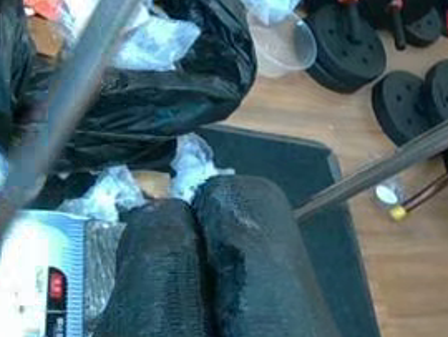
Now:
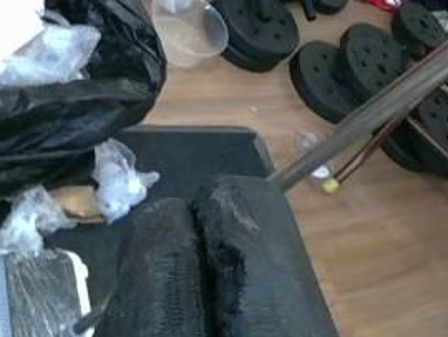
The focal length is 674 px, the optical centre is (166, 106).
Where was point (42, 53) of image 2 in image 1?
[144, 41]
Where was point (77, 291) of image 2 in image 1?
hidden
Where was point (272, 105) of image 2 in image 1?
[350, 126]
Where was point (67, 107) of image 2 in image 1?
[160, 94]
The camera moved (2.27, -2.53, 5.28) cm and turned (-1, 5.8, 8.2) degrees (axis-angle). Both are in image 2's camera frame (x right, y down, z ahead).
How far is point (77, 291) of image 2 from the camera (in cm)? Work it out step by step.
In image 1: hidden, so can't triangulate
Estimated depth ≈ 83.0 cm
